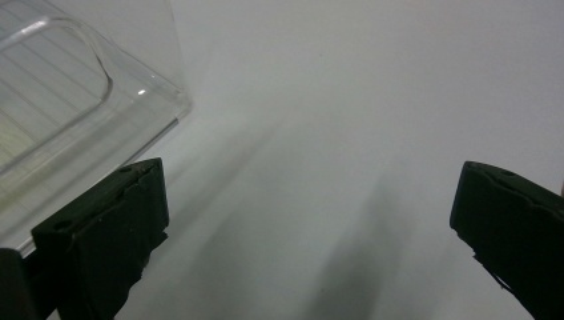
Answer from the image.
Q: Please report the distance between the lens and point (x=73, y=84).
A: approximately 14.7 centimetres
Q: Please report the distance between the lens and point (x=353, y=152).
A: approximately 14.7 centimetres
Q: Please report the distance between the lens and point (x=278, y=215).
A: approximately 12.7 centimetres
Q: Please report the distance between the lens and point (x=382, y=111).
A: approximately 16.3 centimetres
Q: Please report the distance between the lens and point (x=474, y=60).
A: approximately 19.5 centimetres
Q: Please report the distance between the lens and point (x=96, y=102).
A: approximately 14.3 centimetres
